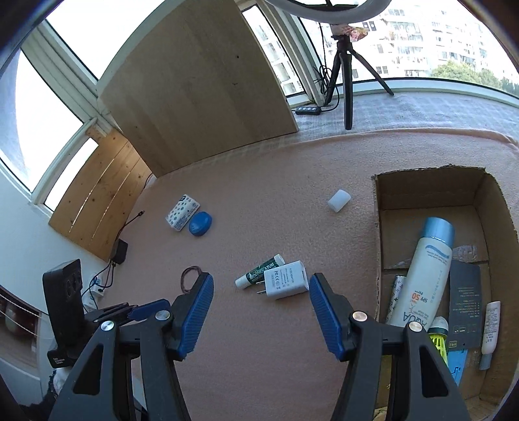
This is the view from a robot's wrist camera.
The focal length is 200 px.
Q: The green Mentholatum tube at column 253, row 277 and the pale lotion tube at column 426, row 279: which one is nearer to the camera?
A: Closer: the pale lotion tube
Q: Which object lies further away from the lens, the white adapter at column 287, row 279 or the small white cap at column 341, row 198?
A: It's the small white cap.
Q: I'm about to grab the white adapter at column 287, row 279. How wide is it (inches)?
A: Just about 1.9 in.
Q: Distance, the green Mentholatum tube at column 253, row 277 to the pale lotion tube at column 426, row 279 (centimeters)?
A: About 20.3 cm, straight-line.
